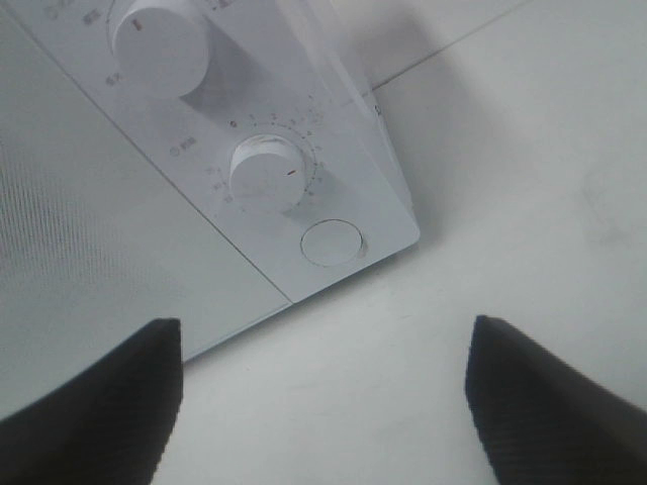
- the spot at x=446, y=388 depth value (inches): 9.7
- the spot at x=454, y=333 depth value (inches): 10.4
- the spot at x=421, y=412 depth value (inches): 9.7
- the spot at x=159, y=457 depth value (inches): 4.2
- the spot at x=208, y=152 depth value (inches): 9.8
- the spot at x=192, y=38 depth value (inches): 8.0
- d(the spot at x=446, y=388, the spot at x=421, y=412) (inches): 0.7
